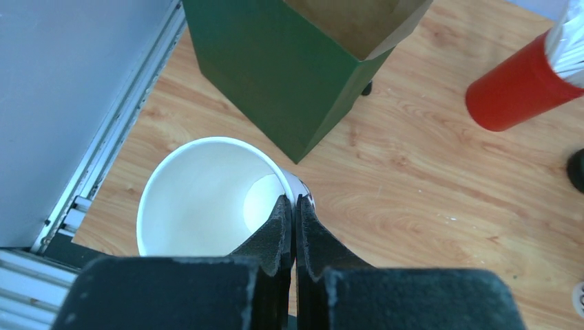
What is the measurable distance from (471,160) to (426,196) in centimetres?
11.4

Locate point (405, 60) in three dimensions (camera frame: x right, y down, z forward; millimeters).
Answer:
(199, -197, 543)

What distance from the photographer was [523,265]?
47.9cm

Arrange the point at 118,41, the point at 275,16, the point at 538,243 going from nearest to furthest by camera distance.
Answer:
the point at 275,16 → the point at 118,41 → the point at 538,243

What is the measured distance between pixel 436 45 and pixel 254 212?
1.751ft

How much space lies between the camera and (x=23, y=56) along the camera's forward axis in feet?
1.031

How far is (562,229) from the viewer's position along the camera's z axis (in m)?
0.507

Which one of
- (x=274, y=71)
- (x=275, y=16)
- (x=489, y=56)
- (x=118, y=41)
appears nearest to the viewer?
(x=275, y=16)

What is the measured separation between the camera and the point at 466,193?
0.495 metres

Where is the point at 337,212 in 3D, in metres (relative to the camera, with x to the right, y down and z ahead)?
(0.061, 0.068, 0.455)

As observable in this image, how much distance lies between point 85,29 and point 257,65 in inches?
9.78

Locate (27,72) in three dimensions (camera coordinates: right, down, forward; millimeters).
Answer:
(-298, -106, 325)

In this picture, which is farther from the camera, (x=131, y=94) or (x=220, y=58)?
(x=131, y=94)

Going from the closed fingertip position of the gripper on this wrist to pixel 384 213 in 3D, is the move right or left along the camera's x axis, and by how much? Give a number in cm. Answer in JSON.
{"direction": "right", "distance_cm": 13.8}

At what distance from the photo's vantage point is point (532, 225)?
1.639 ft

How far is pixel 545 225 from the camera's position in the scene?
50.4cm

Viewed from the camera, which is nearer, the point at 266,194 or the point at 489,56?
the point at 266,194

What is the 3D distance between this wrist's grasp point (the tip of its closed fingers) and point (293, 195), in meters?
0.015

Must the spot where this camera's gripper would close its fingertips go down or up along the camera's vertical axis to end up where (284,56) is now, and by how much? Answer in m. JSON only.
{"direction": "up", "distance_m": 0.116}

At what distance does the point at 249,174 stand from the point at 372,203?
315 mm

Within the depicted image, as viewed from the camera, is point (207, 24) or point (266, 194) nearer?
point (266, 194)

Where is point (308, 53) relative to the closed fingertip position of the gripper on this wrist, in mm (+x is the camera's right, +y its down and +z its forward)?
(10, -108, 85)

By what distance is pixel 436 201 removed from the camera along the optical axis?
0.484 metres

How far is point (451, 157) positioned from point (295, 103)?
33.3 centimetres

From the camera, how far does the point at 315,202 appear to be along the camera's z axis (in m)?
0.453

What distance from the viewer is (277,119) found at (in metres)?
0.385

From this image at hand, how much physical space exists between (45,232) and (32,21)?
29.0 centimetres
